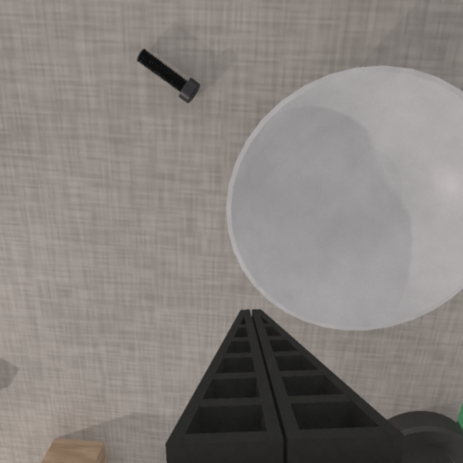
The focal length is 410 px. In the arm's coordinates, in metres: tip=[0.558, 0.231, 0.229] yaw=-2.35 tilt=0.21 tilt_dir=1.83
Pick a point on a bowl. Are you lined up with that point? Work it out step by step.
Bowl: pixel (354, 199)
Going straight down, the gripper lands at: (257, 215)
Offset right in the image ≈ 0.071 m
Offset up in the image ≈ 0.007 m
Image right, in the arm's axes = (cos(yaw), sin(yaw)) = (cos(-2.35), sin(-2.35)) = (-0.703, -0.711)
Image up, in the arm's axes = (-sin(yaw), cos(yaw)) = (0.711, -0.703)
Move = offset right * image right + offset up * image up = 0.071 * (-0.703, -0.711) + 0.007 * (0.711, -0.703) = (-0.045, -0.055) m
New position = tip + move = (0.558, 0.231) + (-0.045, -0.055) = (0.513, 0.176) m
Length of the move = sqrt((-0.045)^2 + (-0.055)^2) = 0.071 m
Lined up (within 0.02 m)? 0.071 >= 0.02, so no
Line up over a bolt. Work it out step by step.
Bolt: pixel (169, 76)
Going straight down, the gripper lands at: (257, 215)
Offset right in the image ≈ -0.059 m
Offset up in the image ≈ 0.092 m
Image right, in the arm's axes = (cos(yaw), sin(yaw)) = (cos(-2.35), sin(-2.35)) = (-0.703, -0.711)
Image up, in the arm's axes = (-sin(yaw), cos(yaw)) = (0.711, -0.703)
Move = offset right * image right + offset up * image up = -0.059 * (-0.703, -0.711) + 0.092 * (0.711, -0.703) = (0.107, -0.023) m
New position = tip + move = (0.558, 0.231) + (0.107, -0.023) = (0.665, 0.208) m
Length of the move = sqrt(0.107^2 + (-0.023)^2) = 0.109 m
Lined up before moving (within 0.02 m)? 0.109 >= 0.02, so no
